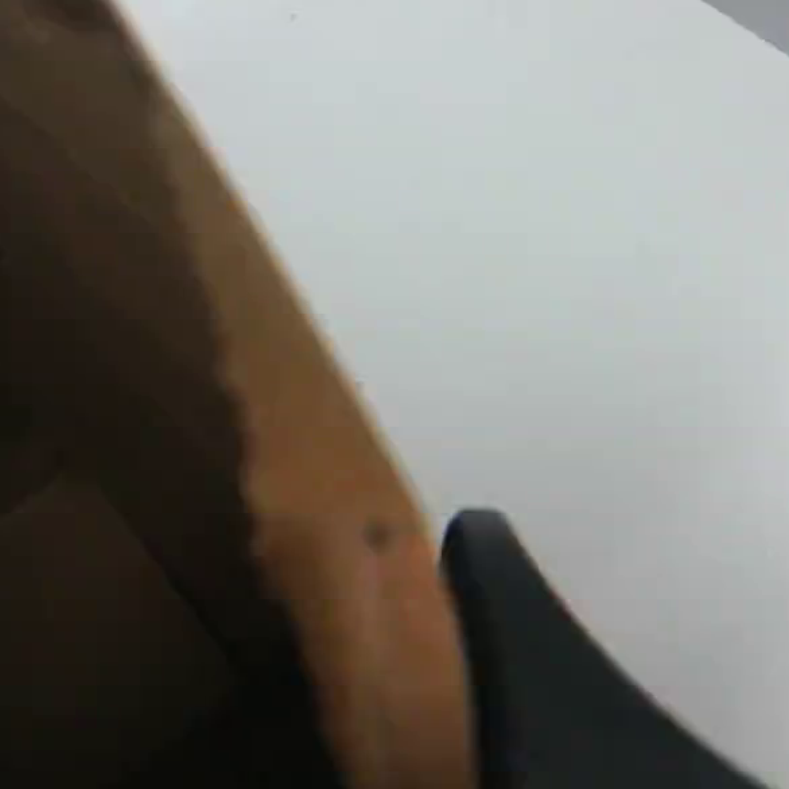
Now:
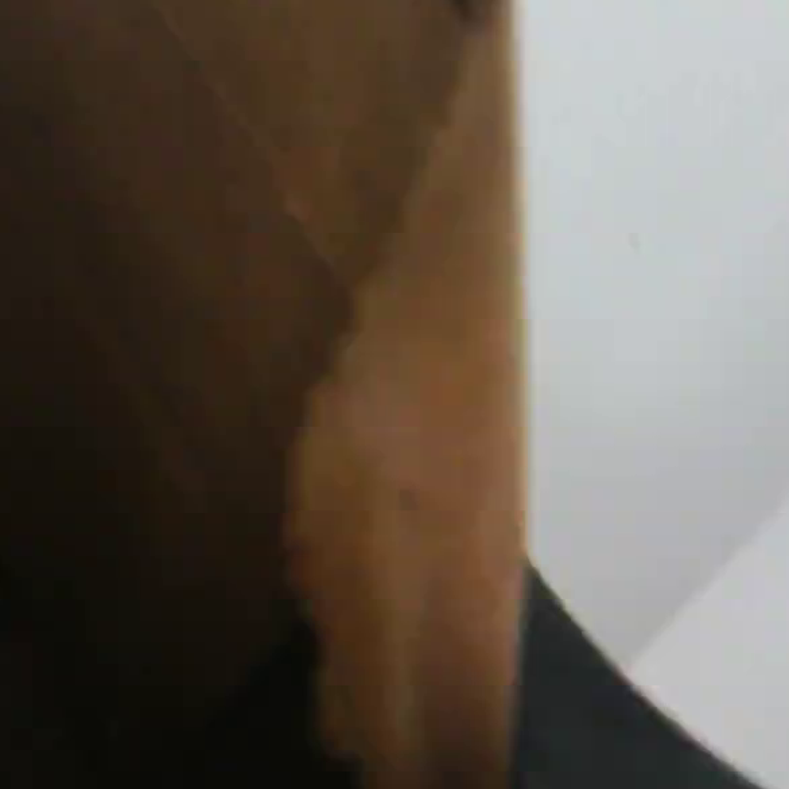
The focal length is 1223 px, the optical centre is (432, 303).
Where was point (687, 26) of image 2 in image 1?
[472, 239]
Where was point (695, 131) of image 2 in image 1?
[464, 337]
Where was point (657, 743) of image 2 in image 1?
on the gripper
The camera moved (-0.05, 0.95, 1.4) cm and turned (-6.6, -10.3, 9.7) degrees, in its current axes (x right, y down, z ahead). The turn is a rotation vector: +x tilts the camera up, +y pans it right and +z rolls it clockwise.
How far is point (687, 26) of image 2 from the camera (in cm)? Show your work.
Match in image 1: (472, 239)
Lens distortion: small
With the camera's turn undone = (472, 239) rotated by (6.6, 10.3, -9.7) degrees = (673, 68)
Parallax in y = 68 - 26 = 42 px
Pixels from centre = 68 - 303 = -235 px
Depth = (focal length × move down - pixels from centre × move ahead) / parallax = (1223 × 0.95 - (-235) × 1.4) / 42 = (1161.85 - (-329)) / 42 = 1490.85 / 42 = 35.5 cm
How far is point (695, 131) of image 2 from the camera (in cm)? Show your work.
Match in image 1: (464, 337)
Lens distortion: small
With the camera's turn undone = (464, 337) rotated by (6.6, 10.3, -9.7) degrees = (681, 170)
Parallax in y = 170 - 131 = 39 px
Pixels from centre = 170 - 303 = -133 px
Depth = (focal length × move down - pixels from centre × move ahead) / parallax = (1223 × 0.95 - (-133) × 1.4) / 39 = (1161.85 - (-186.2)) / 39 = 1348.05 / 39 = 34.6 cm
